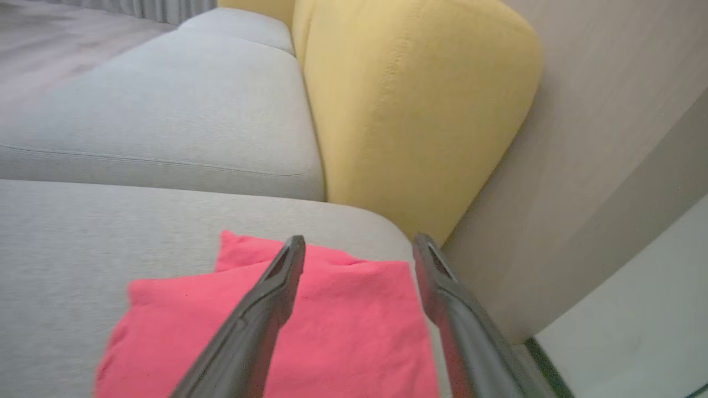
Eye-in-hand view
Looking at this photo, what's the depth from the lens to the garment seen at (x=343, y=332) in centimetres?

Approximately 20 cm.

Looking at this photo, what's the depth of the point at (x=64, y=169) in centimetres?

Approximately 39 cm.

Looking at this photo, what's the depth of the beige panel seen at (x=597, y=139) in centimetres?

Approximately 38 cm.

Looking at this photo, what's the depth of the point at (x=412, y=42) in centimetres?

Approximately 37 cm.

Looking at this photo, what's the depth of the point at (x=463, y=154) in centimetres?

Approximately 47 cm.

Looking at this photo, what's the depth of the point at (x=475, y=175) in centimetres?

Approximately 51 cm.

